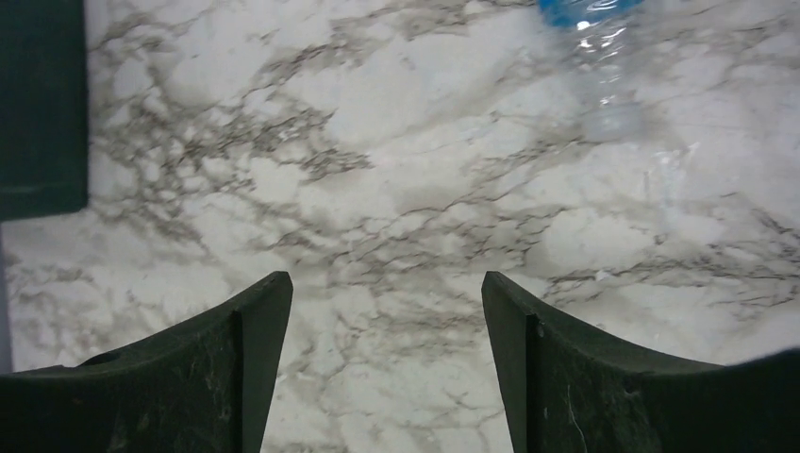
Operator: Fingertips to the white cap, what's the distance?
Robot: About 205 mm
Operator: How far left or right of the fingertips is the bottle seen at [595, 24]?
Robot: 134 mm to the right
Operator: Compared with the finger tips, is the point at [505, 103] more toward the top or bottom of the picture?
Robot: Top
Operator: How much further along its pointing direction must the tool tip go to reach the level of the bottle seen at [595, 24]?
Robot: About 188 mm
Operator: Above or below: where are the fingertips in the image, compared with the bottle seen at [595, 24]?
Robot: Below
